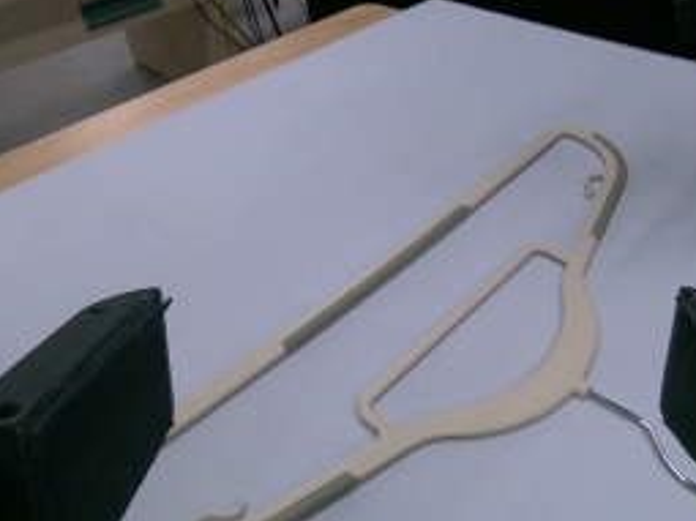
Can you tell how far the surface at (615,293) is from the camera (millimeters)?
307 millimeters
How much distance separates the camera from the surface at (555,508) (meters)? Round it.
0.22 meters
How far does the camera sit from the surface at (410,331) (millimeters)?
296 millimeters
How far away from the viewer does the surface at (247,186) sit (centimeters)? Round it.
40 centimeters
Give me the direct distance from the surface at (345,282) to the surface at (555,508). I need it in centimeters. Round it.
15 centimeters
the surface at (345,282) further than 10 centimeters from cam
Yes
